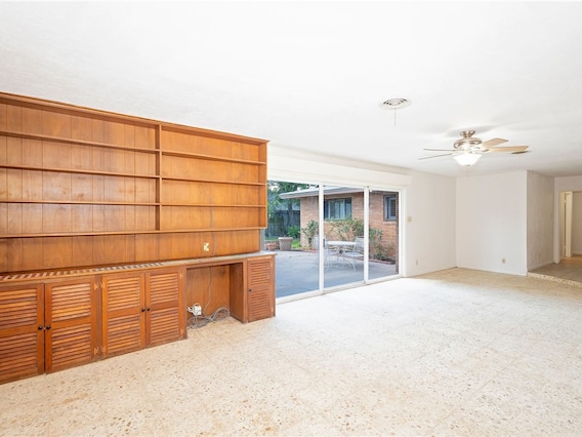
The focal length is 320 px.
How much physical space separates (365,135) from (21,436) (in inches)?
160

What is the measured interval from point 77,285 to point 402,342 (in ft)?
10.6

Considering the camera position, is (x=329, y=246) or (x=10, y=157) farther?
(x=329, y=246)

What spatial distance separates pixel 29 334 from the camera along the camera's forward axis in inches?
108

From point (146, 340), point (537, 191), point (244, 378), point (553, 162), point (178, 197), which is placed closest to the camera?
point (244, 378)

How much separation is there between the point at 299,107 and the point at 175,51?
1.25 m

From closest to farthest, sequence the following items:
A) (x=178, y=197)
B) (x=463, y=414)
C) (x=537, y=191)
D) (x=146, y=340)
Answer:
(x=463, y=414) < (x=146, y=340) < (x=178, y=197) < (x=537, y=191)

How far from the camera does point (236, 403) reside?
7.59ft

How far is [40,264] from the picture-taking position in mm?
3162

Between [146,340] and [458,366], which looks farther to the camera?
[146,340]

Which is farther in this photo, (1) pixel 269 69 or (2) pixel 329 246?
(2) pixel 329 246

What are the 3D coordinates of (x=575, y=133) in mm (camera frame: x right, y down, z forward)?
(3521, -1045, 3738)

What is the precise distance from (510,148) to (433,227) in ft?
13.5

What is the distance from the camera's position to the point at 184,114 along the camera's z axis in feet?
10.8

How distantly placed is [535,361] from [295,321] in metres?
2.51

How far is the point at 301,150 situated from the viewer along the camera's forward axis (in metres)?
4.89

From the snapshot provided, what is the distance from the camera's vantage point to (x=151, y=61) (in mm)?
2174

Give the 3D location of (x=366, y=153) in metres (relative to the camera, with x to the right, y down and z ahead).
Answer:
(1.24, -1.06, 5.10)

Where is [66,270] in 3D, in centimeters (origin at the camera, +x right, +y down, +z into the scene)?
(-216, 50, 316)

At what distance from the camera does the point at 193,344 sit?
3.37 meters

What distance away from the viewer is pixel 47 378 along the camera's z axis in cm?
275

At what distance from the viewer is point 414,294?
5242mm

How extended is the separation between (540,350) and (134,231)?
432 cm
